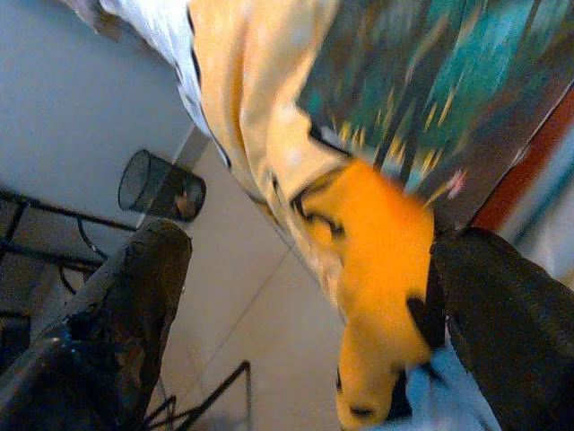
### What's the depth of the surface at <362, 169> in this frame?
Depth: 160 mm.

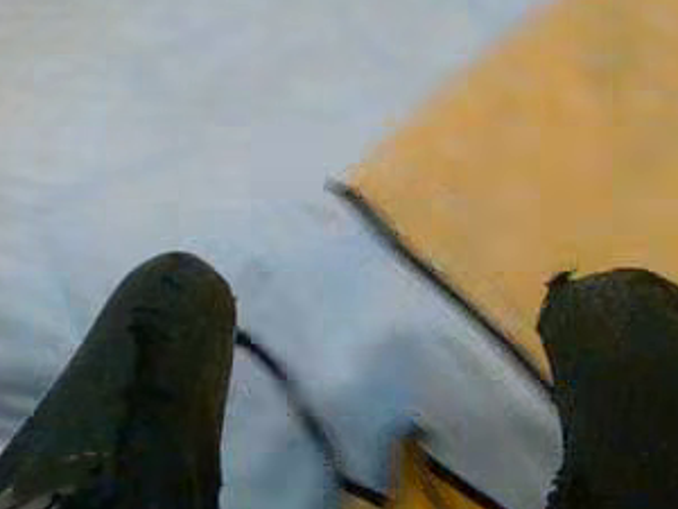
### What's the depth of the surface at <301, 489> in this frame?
Depth: 346 mm.

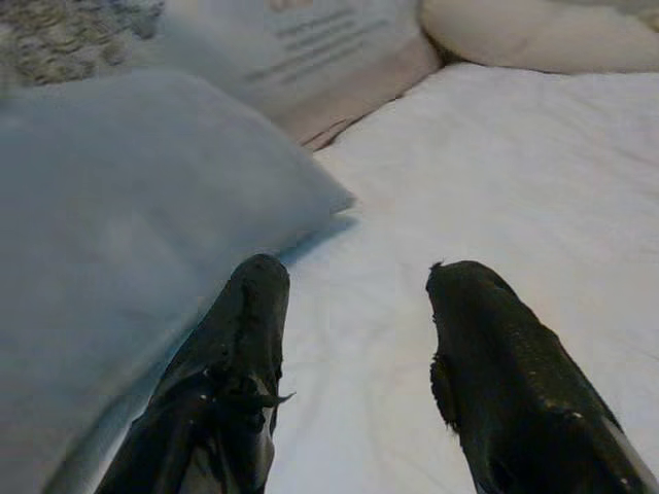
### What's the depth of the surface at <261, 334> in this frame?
Depth: 73 mm.

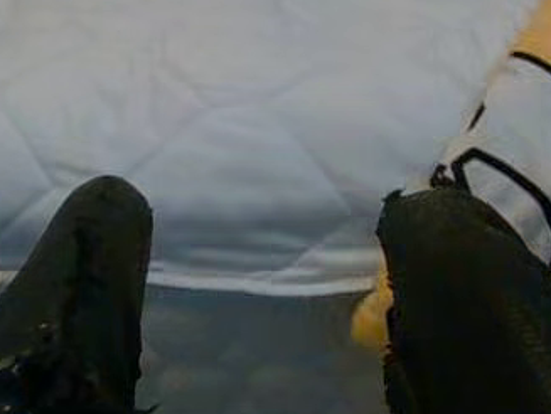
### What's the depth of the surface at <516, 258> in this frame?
Depth: 80 mm.

